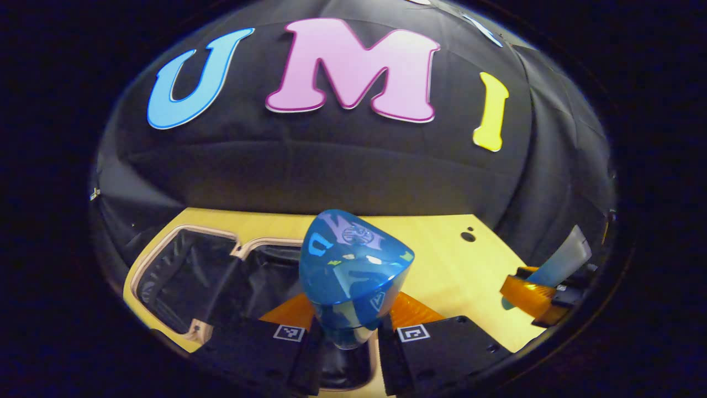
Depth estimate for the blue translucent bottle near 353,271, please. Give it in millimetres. 61 mm
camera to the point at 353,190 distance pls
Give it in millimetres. 432 mm
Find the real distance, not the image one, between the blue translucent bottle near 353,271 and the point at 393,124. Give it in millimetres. 355 mm
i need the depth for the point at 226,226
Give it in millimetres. 388 mm
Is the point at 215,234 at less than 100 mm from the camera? No
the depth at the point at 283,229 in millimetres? 422 mm
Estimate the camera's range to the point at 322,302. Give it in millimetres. 57 mm
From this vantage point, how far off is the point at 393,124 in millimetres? 330 mm
